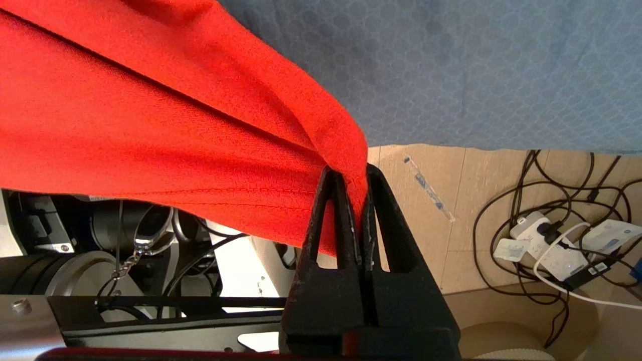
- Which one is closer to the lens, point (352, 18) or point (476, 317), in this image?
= point (352, 18)
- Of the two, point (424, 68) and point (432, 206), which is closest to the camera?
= point (424, 68)
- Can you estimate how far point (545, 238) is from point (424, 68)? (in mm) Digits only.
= 720
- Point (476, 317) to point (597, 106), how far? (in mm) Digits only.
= 820
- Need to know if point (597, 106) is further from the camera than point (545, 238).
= no
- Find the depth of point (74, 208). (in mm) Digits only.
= 513
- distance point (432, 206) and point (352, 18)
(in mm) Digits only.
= 653
